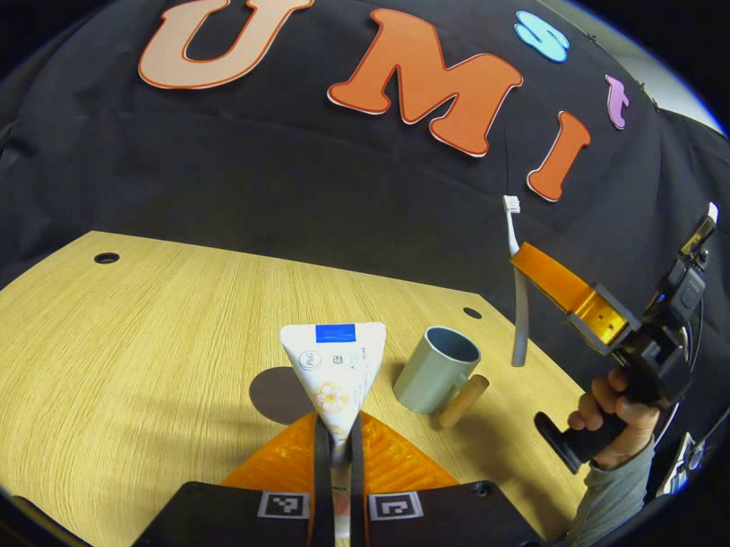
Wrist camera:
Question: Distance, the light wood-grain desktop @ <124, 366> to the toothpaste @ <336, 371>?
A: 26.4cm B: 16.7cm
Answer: A

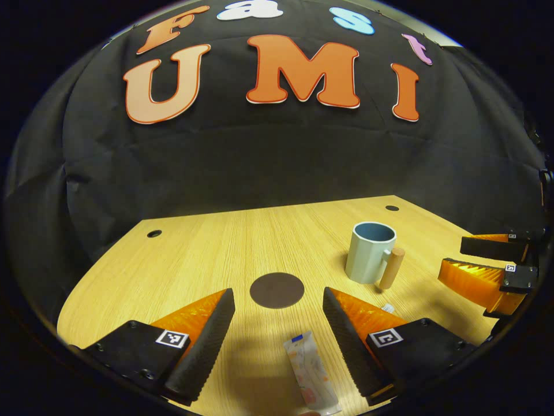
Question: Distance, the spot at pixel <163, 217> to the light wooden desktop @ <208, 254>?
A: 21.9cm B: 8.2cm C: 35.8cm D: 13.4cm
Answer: C

